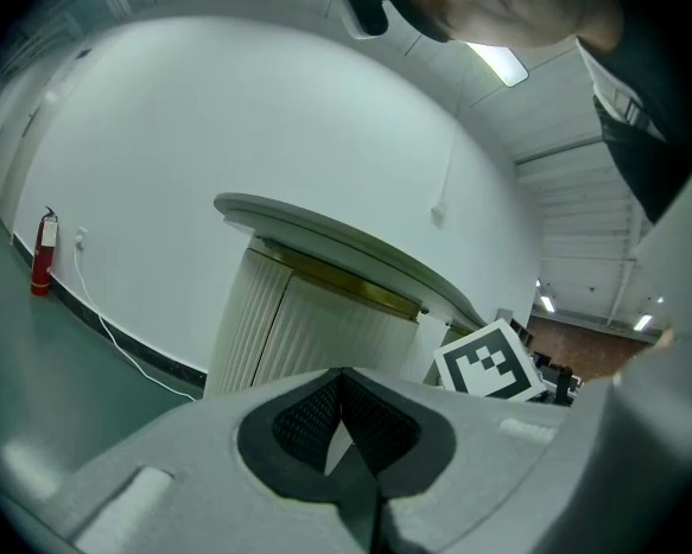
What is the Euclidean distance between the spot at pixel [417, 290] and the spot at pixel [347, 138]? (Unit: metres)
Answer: roughly 0.899 metres
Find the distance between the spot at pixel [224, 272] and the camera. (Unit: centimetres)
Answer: roughly 62.9 centimetres
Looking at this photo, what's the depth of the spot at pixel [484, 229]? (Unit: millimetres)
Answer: roughly 1096 millimetres
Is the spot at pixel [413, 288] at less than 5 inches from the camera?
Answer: no
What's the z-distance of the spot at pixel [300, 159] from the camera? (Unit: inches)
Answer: roughly 27.1 inches
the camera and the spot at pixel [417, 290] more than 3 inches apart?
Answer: yes
